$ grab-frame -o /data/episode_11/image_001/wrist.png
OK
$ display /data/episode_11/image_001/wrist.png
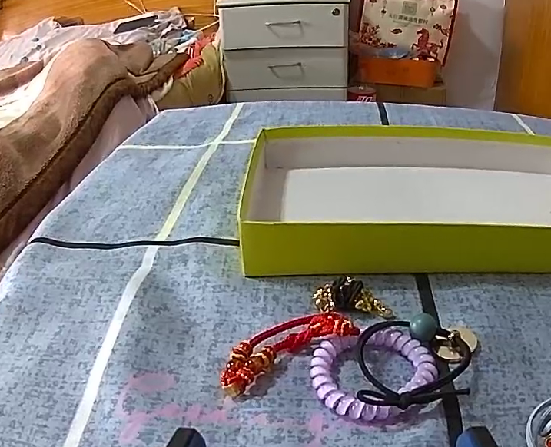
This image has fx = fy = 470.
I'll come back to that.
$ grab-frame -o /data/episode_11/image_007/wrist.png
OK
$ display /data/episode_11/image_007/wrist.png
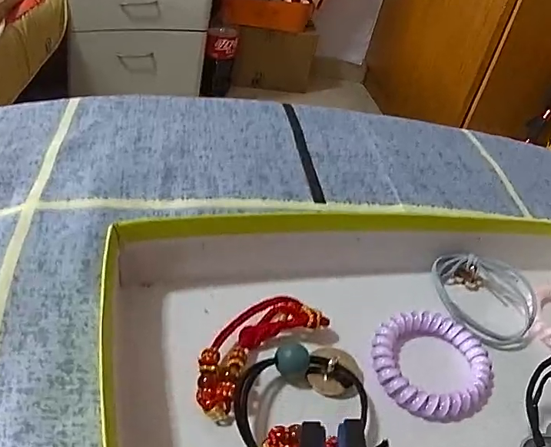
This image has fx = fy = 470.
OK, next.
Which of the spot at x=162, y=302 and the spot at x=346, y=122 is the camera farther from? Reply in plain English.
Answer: I think the spot at x=346, y=122.
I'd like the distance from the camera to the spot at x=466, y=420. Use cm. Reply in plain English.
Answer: It's 16.3 cm away.
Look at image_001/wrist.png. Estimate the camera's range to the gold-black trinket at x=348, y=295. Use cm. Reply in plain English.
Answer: I'd estimate 22.4 cm.
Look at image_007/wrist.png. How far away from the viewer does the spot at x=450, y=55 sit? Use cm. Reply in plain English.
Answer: It's roughly 111.9 cm from the lens.
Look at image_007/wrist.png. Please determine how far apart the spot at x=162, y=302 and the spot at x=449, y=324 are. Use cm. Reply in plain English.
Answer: The distance is about 12.4 cm.
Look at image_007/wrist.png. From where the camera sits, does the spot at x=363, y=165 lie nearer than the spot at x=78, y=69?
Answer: Yes
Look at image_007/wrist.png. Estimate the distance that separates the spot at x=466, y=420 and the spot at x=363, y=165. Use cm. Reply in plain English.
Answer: Best guess: 17.9 cm.
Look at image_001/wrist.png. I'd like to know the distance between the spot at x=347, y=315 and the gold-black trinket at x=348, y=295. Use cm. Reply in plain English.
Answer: Looks like 1.0 cm.
